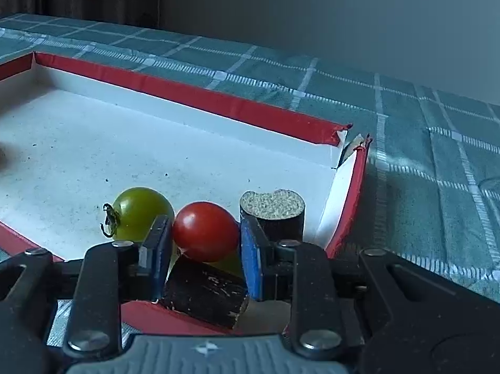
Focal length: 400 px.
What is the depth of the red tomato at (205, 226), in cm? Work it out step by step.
Physical size ≈ 2.5 cm
Edges: (205, 201), (205, 262)
Size in the image = 262 - 201 = 61 px
Depth = focal length × physical size / size in the image = 400 × 2.5 / 61 = 16.4 cm
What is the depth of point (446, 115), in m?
0.407
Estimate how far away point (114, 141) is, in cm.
29.7
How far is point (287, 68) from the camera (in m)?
0.491
